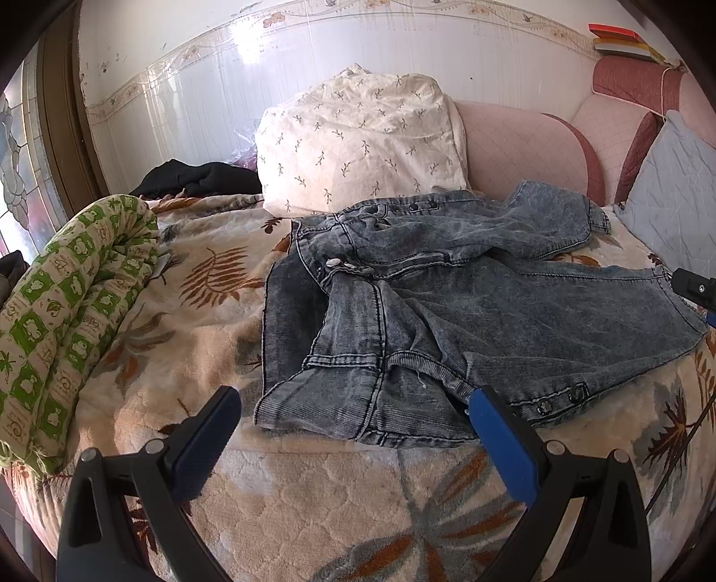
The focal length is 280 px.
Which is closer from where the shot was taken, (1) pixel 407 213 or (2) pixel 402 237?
(2) pixel 402 237

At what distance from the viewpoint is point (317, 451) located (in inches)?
6.71

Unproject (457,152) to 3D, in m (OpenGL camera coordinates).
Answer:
(0.190, 0.284, -0.421)

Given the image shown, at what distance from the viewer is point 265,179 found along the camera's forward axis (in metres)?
0.439

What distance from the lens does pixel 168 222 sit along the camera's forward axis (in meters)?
0.461

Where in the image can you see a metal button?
(333, 263)

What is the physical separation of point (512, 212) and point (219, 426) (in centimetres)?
45.7

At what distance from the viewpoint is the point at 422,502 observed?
0.136 meters

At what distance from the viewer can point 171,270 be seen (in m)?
0.379

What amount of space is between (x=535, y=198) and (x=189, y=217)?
0.659 meters

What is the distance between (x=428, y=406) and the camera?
0.160 m

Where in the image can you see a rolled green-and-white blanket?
(67, 323)

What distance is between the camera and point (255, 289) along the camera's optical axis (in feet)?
1.026

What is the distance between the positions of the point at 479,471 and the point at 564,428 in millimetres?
82

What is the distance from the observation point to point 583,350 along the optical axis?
0.626ft

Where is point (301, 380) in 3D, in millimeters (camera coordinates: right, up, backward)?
(-36, -51, -187)

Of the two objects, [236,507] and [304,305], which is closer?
[236,507]

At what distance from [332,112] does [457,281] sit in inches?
14.99

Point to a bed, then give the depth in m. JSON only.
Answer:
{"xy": [313, 492], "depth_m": 0.147}

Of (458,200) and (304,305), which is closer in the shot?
(304,305)
